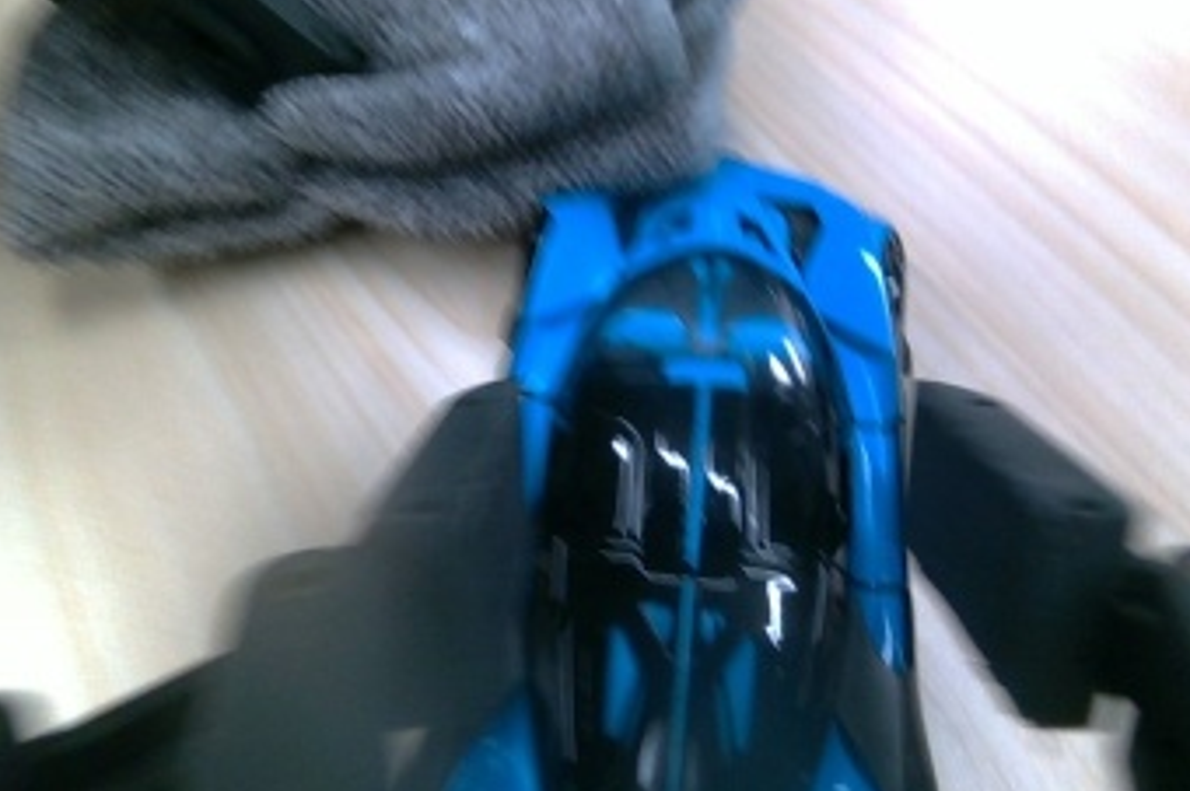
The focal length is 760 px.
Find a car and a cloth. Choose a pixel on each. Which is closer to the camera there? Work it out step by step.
Car: pixel (705, 446), depth ≈ 10.2 cm
Cloth: pixel (344, 92), depth ≈ 13.9 cm
Depths: 10.2 < 13.9
Closer to the camera: car
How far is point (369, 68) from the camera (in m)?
0.148
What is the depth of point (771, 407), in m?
0.106
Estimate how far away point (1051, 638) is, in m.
0.065
